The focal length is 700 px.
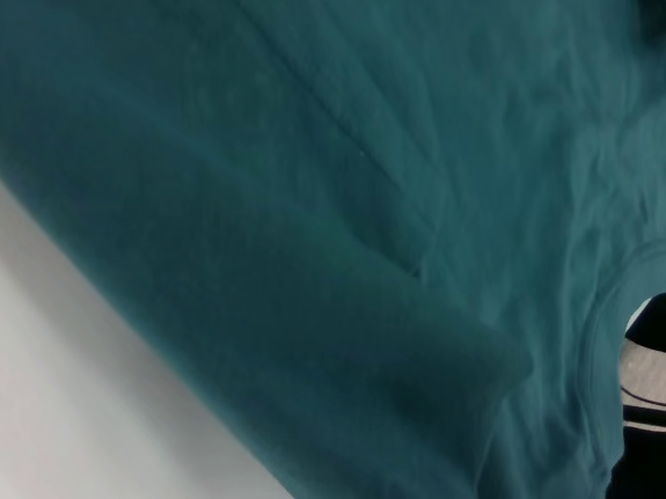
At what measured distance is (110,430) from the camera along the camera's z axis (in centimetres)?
18.2

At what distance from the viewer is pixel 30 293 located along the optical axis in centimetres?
16.4

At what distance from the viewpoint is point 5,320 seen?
16.1 cm

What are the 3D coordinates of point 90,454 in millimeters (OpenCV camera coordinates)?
(-62, 52, 179)

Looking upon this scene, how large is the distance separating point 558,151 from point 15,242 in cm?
27.9

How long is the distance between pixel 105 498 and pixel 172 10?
0.13 metres

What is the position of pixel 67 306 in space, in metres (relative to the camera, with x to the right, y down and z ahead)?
(-0.064, 0.014, 0.170)

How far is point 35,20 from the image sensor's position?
0.541 feet

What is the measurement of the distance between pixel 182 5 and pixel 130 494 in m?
0.13

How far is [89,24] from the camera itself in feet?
0.59

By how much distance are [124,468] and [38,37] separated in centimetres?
11.0

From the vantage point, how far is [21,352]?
16.4 cm

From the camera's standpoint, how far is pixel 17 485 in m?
0.17

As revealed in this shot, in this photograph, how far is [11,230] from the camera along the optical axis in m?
0.16

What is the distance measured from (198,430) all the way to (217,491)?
2.2 centimetres

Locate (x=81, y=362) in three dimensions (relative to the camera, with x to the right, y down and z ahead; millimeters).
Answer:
(-62, 28, 174)

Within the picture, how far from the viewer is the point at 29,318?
164 mm
